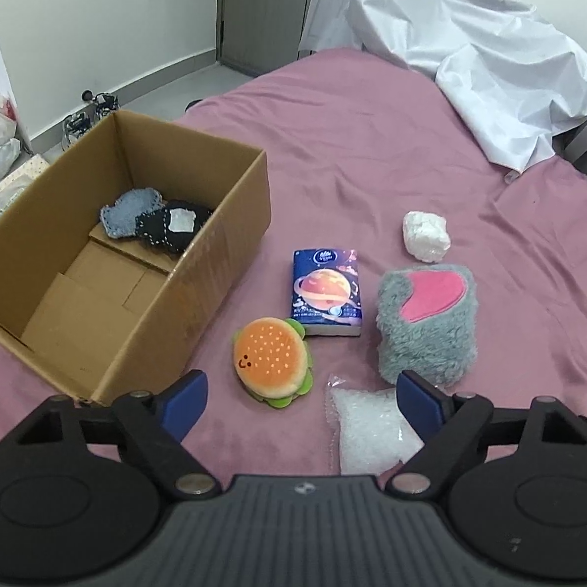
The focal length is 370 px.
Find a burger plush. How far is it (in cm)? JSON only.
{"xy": [271, 362], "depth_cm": 23.5}
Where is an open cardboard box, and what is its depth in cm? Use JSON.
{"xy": [227, 235], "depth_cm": 22.6}
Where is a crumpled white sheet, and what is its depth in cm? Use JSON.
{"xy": [470, 52], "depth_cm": 52.9}
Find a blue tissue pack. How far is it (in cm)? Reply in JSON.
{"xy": [328, 292], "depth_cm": 26.9}
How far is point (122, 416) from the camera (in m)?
0.080
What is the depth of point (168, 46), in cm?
116.3
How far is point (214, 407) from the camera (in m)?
0.239
